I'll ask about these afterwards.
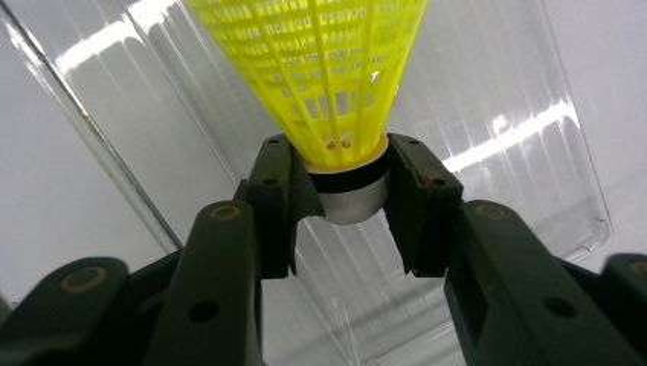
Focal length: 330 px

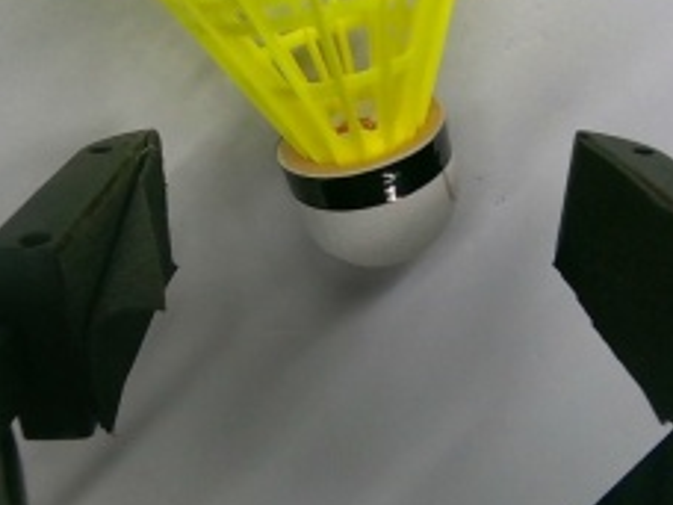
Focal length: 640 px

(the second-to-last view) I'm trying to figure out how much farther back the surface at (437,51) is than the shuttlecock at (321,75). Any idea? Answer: 3.4 inches.
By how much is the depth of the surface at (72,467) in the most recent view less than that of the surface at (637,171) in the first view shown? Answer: 1.5 inches.
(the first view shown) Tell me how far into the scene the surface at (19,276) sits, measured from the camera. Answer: 5.6 inches.
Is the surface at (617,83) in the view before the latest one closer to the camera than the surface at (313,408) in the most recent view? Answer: No.
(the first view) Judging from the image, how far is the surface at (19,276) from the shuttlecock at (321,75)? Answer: 6.3 inches.
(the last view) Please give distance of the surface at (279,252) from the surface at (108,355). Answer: 3.0 inches.
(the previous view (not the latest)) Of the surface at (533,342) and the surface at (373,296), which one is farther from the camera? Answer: The surface at (373,296).
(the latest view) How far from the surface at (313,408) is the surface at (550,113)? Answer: 3.8 inches.
